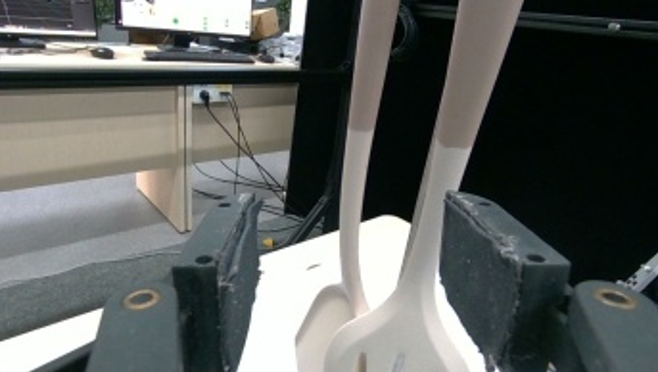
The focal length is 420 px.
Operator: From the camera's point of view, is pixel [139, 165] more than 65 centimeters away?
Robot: Yep.
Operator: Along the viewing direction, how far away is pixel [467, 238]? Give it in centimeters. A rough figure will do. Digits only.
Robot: 9
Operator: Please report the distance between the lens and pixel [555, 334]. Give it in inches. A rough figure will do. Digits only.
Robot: 3
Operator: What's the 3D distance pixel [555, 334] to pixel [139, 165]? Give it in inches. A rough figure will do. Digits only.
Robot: 67
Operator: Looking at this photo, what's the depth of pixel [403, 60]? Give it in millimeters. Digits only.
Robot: 1422
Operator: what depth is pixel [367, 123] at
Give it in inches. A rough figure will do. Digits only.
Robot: 8
